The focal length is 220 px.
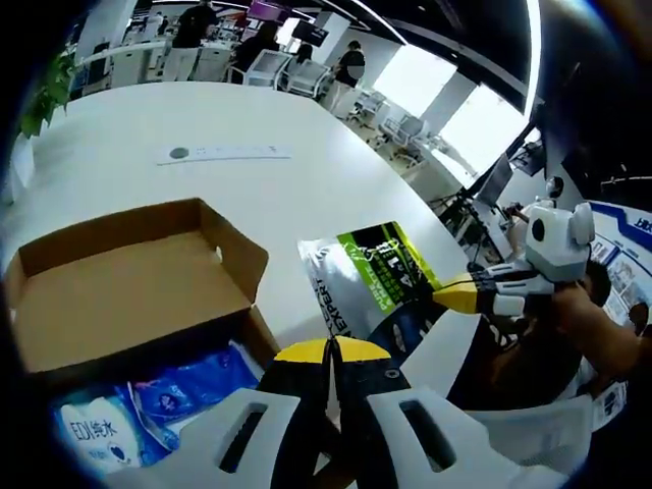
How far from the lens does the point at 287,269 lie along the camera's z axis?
0.274m

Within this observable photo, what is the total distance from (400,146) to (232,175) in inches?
154.89

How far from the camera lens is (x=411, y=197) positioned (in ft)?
2.144

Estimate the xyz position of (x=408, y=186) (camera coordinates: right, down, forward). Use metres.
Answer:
(0.258, -0.191, 0.699)

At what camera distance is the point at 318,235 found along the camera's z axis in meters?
0.341

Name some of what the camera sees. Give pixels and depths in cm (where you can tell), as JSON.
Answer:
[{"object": "open cardboard shoe box", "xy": [112, 295]}, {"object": "white table", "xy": [306, 194], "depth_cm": 39.3}, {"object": "soft pouch", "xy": [372, 280], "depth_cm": 16.9}]

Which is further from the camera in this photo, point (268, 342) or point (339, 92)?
point (339, 92)

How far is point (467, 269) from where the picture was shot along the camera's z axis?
1.803 feet

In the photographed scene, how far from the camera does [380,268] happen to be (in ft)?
0.588

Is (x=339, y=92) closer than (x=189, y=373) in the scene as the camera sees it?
No

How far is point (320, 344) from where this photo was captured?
9.9cm

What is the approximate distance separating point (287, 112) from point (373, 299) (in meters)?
0.721

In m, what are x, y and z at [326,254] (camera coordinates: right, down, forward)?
(-0.005, 0.009, 0.161)

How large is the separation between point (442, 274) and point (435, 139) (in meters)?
4.322

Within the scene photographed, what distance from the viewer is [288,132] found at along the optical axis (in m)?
0.535

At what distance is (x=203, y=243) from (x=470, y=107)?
17.646 ft

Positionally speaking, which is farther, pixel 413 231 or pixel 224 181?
pixel 413 231

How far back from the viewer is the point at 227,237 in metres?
0.165
